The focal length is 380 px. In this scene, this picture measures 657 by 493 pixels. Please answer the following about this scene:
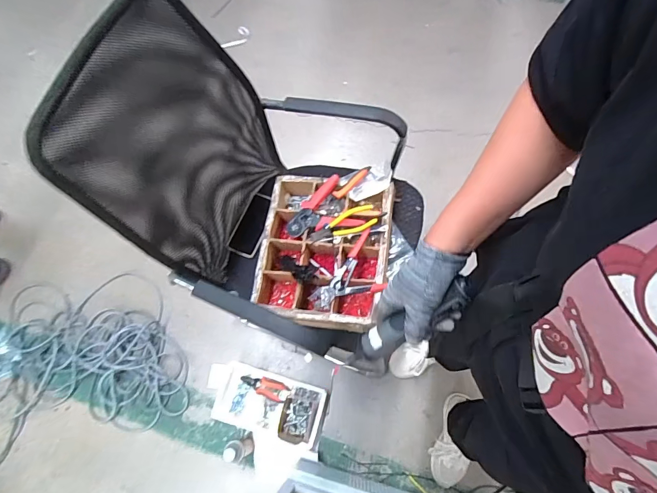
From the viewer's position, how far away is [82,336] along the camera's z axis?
1.277 metres

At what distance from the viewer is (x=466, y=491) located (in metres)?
1.067

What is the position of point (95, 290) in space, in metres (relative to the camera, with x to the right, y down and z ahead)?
(-0.824, 0.157, 1.327)

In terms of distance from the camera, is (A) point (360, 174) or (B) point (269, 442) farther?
(B) point (269, 442)

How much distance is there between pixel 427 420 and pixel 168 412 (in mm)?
802

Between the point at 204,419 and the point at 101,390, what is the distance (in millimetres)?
347

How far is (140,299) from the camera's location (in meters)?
1.327

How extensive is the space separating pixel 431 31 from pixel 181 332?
5.452 feet

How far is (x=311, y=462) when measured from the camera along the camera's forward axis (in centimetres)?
110.0

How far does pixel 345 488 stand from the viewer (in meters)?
0.953

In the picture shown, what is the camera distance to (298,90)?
5.401ft

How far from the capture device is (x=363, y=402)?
117.1 centimetres

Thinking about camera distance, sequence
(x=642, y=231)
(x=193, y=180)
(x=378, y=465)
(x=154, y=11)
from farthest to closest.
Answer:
(x=378, y=465), (x=193, y=180), (x=154, y=11), (x=642, y=231)

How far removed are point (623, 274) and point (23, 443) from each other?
162.5 centimetres

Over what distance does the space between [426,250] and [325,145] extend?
44.02 inches

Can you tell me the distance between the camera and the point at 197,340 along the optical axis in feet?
4.158

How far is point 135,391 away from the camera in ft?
3.930

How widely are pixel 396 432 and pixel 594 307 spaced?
1.121 meters

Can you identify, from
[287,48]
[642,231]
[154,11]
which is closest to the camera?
[642,231]

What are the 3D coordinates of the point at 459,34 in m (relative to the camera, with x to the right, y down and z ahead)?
(0.602, -0.976, 1.729)

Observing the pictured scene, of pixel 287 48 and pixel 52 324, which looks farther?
pixel 287 48

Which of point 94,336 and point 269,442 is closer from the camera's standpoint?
point 269,442

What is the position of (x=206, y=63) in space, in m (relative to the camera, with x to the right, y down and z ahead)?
(-0.253, -0.381, 0.782)
